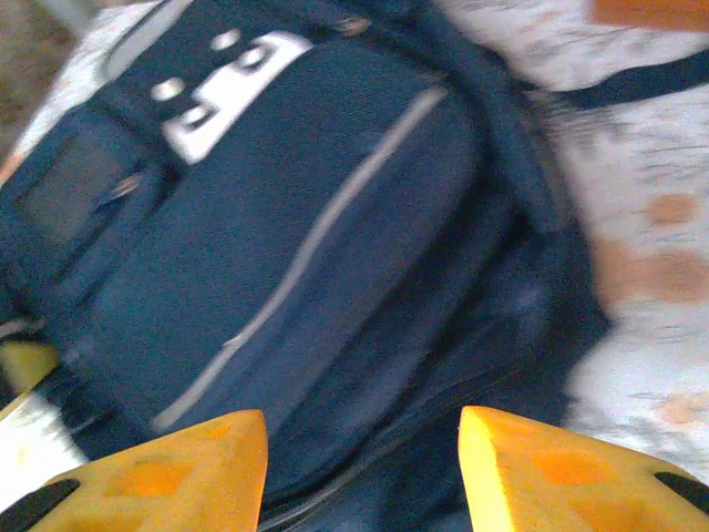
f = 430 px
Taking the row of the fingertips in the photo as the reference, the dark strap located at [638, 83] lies above it.
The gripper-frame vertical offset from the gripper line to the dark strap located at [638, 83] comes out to 0.062 meters up.
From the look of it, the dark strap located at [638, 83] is 0.268 meters from the camera.
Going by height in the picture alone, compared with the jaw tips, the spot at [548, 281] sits higher.
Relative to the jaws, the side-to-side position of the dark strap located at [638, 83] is 0.176 meters to the right.
